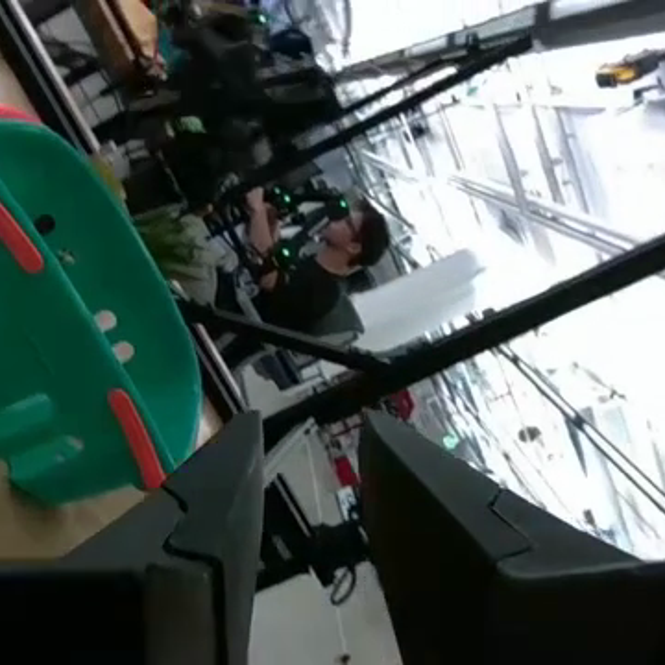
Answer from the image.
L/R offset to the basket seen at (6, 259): Left 12.9cm.
